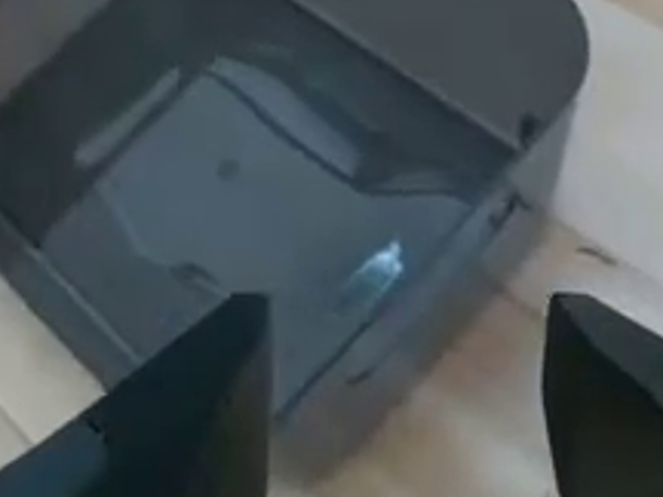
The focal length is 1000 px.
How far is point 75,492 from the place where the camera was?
0.063 metres

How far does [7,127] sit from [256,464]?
0.285 meters

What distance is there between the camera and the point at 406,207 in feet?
0.990

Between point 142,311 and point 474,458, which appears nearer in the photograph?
point 474,458

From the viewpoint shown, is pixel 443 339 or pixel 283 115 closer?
pixel 443 339

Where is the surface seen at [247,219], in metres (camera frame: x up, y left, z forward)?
(0.010, 0.026, 0.313)

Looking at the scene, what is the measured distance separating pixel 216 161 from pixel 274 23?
5.5cm

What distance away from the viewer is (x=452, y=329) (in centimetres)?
28.4

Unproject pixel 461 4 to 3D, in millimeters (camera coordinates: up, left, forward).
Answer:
(66, -35, 263)

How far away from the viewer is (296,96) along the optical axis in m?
0.326

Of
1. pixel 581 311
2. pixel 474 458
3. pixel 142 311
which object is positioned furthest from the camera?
pixel 142 311

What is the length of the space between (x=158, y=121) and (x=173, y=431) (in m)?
0.272

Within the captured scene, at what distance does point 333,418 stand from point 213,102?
4.66 inches

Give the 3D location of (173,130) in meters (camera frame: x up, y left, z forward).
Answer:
(0.040, 0.053, 0.332)

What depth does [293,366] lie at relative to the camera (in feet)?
0.947

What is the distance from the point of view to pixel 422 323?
267 millimetres

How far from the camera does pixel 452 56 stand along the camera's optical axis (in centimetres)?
28.7

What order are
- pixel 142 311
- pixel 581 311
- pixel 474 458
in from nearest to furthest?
pixel 581 311 < pixel 474 458 < pixel 142 311

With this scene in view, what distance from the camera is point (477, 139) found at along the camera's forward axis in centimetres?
30.5

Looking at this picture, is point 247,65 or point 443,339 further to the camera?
point 247,65

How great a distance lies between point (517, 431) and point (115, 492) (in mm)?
218

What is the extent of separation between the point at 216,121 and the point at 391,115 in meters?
0.059

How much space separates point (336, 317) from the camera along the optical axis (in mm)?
293
